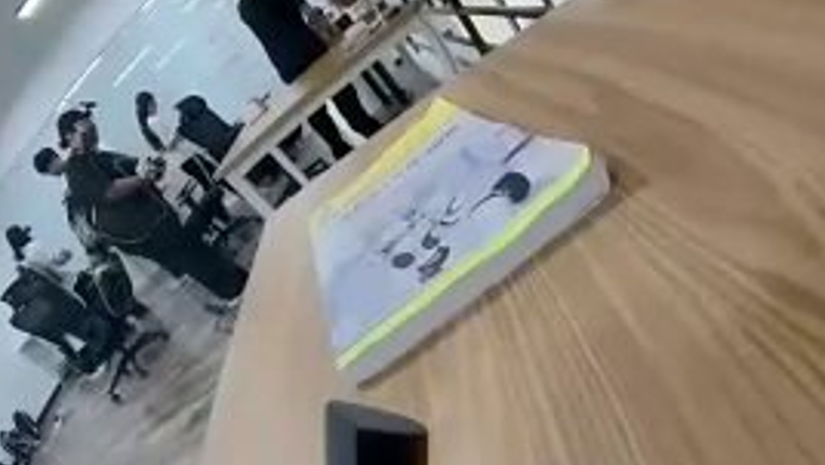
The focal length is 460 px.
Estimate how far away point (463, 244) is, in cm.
26.6
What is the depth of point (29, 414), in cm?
450.3
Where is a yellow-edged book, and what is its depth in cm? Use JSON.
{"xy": [463, 198], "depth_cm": 30.4}
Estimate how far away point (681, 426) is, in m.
0.136
